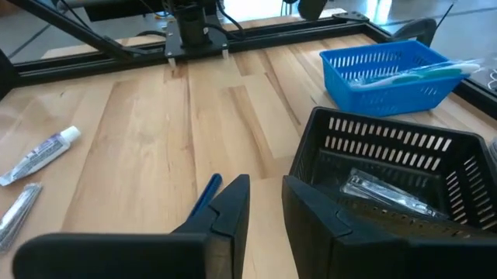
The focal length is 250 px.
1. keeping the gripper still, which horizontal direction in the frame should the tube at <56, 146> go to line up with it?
right
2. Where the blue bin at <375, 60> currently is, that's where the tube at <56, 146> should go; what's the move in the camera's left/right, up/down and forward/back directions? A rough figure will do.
449 millimeters to the right; 135 millimeters up; 84 millimeters forward
